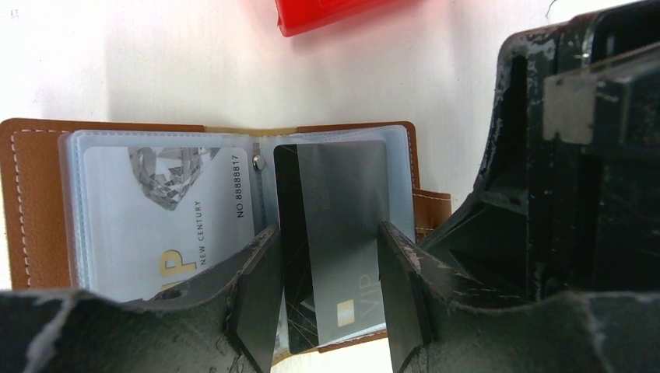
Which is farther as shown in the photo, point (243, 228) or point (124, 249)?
point (243, 228)

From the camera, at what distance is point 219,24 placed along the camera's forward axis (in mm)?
144

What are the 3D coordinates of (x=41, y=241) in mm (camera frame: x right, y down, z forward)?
(-89, 16, 100)

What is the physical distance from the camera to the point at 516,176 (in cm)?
7.8

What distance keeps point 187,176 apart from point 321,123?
6.3 centimetres

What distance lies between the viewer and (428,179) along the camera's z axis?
0.17 metres

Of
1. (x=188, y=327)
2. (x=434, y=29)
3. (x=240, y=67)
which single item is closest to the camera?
(x=188, y=327)

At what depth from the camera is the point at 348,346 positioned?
0.505ft

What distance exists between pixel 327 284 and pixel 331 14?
0.11 meters

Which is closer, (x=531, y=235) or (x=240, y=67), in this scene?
(x=531, y=235)

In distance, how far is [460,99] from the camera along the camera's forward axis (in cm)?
17.0

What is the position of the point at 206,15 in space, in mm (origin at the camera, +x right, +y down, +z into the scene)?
(-55, -74, 143)

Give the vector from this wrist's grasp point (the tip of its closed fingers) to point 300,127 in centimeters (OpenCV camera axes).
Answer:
(-1.4, -4.6, 0.2)

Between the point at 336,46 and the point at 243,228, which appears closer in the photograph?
the point at 243,228

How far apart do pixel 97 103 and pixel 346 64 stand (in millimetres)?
106

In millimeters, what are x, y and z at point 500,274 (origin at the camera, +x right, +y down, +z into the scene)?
(53, 28, 108)

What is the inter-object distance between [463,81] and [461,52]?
15 millimetres

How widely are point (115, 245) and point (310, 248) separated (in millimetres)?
66

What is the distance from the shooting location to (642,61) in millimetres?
44

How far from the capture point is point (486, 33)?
173 mm

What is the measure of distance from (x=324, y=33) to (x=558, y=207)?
0.13 meters

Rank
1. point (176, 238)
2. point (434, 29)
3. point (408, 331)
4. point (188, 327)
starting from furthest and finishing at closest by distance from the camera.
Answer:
point (434, 29), point (176, 238), point (408, 331), point (188, 327)

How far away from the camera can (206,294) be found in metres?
0.07

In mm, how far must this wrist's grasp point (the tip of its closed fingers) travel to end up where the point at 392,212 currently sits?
29

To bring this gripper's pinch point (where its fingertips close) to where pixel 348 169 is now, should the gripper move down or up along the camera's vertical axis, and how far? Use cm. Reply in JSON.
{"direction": "up", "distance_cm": 2.6}

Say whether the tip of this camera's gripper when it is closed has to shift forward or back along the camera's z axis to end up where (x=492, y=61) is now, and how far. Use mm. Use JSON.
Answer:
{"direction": "forward", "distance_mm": 25}

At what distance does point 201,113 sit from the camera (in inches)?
5.61
